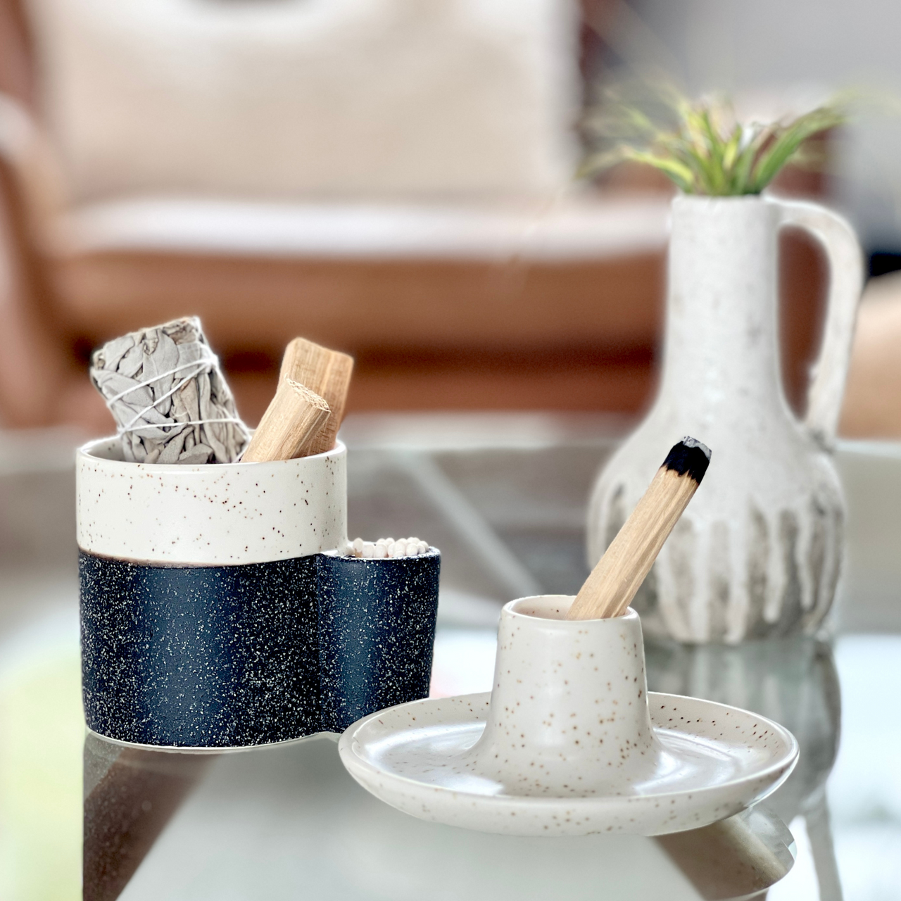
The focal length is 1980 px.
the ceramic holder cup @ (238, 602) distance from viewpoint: 24.9 inches
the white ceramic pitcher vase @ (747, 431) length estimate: 6.8 inches
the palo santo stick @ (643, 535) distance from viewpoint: 23.2 inches
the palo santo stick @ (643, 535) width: 0.5 inches
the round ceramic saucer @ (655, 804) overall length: 5.0 inches
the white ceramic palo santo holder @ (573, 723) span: 5.0 inches
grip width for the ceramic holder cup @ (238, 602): 4.6 inches
